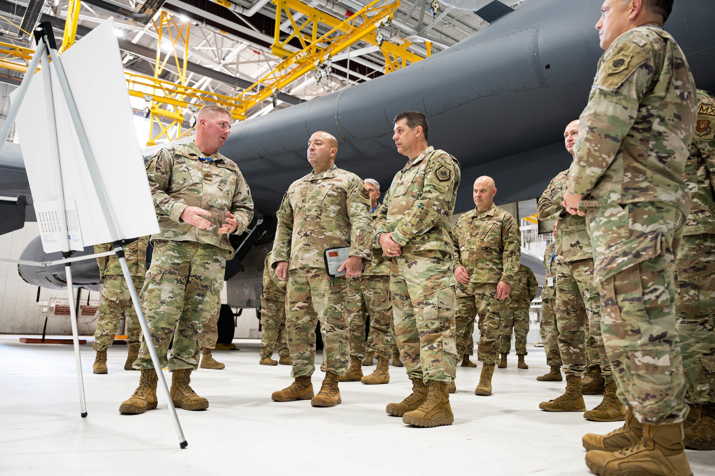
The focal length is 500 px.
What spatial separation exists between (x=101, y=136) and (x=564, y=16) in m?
3.62

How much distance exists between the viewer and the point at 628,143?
1695 mm

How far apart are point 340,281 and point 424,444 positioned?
4.27 feet

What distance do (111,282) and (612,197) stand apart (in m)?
4.61

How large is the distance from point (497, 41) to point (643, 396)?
3.72 meters

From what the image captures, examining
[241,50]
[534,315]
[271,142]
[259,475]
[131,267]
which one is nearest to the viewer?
[259,475]

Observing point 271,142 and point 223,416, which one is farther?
point 271,142

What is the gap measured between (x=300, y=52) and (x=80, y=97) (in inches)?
352

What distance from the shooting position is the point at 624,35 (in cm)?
172

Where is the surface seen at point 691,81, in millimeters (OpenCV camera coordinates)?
(1146, -535, 1694)

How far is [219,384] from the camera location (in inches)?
156

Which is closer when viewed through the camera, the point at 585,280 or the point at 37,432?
the point at 37,432

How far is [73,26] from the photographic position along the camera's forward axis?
9.24 metres

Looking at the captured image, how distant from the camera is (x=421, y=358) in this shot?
2.59 meters

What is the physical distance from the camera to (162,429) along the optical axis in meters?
2.23

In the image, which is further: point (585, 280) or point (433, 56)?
point (433, 56)

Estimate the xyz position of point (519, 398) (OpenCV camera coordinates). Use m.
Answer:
(1.12, 1.11, 3.45)

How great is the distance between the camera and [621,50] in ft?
5.49

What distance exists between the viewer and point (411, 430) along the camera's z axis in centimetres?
235

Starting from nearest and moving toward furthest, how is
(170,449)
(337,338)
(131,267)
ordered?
1. (170,449)
2. (337,338)
3. (131,267)

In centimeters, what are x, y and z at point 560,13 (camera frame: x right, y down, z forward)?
(166, -183, 404)

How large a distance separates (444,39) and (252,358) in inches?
352

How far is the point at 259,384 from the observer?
4.01 metres
